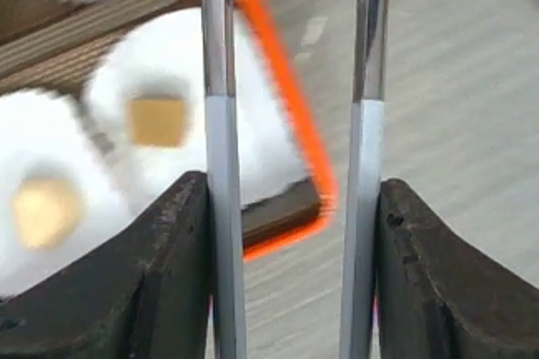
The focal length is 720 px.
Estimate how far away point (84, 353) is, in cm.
6.1
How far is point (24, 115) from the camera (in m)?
0.311
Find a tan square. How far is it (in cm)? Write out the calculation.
Pixel: (160, 120)
Opposite edges: (130, 122), (187, 122)
Size in the image = 187 - 130 = 57 px
True size: about 2.4 cm
Depth = focal length * true size / size in the image = 720 * 2.4 / 57 = 30.3 cm
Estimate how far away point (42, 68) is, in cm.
31.1
